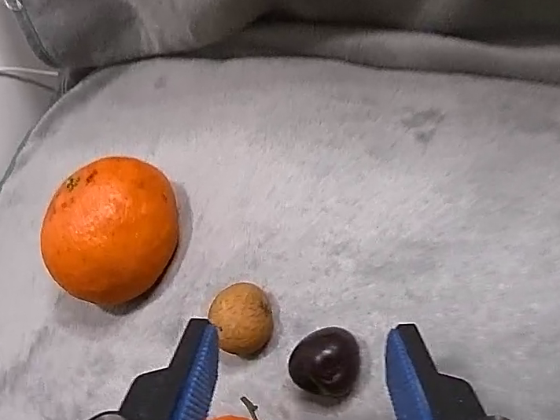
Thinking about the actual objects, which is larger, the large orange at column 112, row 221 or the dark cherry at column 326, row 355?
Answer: large orange
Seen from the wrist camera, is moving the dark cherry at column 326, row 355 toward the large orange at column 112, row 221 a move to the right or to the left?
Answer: left
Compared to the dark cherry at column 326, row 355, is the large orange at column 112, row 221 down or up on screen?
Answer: up
